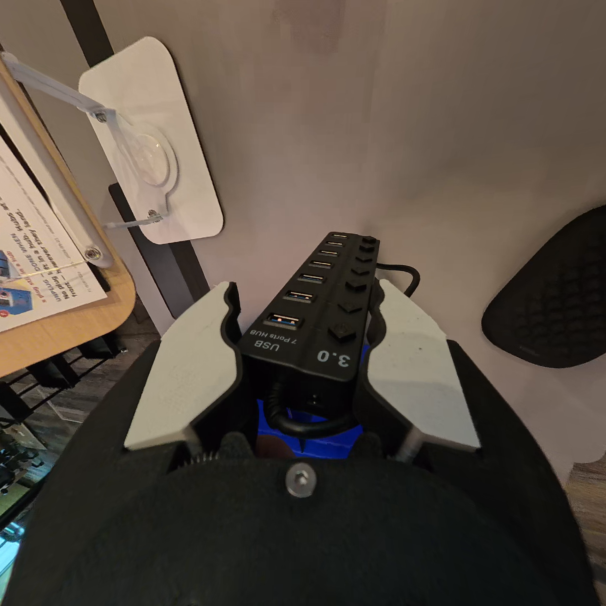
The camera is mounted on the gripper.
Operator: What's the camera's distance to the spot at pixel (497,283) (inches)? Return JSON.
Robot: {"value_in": 12.0}
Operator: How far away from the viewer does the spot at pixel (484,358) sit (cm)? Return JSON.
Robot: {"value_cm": 35.4}
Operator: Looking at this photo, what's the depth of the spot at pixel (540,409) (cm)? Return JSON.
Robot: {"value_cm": 36.4}
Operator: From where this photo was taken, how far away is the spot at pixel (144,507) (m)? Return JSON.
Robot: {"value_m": 0.045}
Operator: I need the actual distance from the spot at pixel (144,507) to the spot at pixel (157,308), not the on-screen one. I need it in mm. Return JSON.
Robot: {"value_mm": 547}
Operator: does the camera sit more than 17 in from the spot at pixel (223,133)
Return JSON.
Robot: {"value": false}
